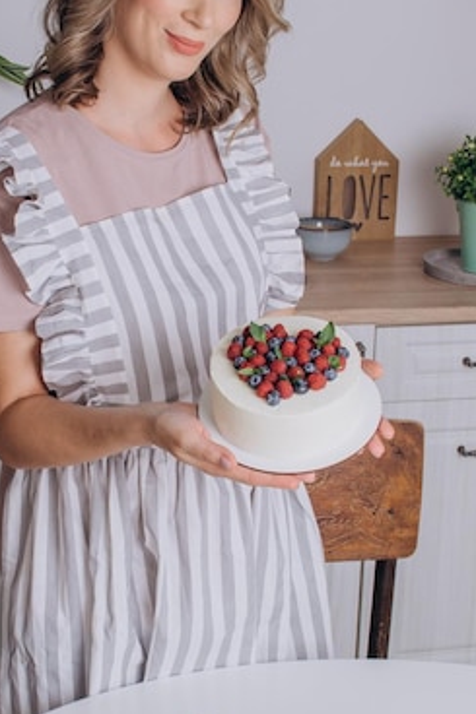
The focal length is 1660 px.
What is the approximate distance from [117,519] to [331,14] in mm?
1788

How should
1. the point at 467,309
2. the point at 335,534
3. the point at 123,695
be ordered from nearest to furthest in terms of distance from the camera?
the point at 123,695, the point at 335,534, the point at 467,309

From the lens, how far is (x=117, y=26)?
1.83 metres

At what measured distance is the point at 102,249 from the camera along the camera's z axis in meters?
1.82

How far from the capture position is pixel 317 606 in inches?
78.5

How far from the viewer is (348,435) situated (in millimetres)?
1685

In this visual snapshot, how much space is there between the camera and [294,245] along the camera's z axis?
2.02 metres

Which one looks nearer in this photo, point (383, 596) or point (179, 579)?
point (179, 579)

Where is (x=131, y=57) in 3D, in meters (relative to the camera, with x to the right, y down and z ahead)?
(-0.12, -0.33, 1.85)

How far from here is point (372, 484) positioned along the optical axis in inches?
84.7

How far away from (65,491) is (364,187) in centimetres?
175

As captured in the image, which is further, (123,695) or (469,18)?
(469,18)

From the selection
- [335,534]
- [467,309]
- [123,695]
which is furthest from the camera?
[467,309]

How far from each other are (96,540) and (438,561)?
1.46m

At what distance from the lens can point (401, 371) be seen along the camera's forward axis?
3032 millimetres

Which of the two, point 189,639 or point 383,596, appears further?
point 383,596

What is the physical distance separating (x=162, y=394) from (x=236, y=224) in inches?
9.0

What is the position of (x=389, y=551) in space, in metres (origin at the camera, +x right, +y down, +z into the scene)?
(0.20, 0.26, 2.18)

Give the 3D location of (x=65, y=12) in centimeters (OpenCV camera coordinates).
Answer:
(-19, -38, 186)

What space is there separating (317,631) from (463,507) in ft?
4.03

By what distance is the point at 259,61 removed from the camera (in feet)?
6.43

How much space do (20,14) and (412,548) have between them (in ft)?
4.95

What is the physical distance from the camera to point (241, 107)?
2039mm
